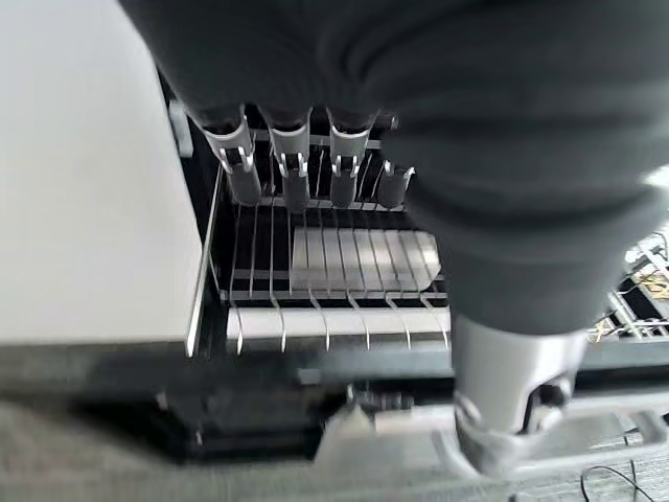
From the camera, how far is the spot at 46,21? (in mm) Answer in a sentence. I'd estimate 264 mm.
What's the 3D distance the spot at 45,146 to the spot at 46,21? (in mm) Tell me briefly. About 136 mm apart.
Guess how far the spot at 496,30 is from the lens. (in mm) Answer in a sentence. It's about 37 mm away.
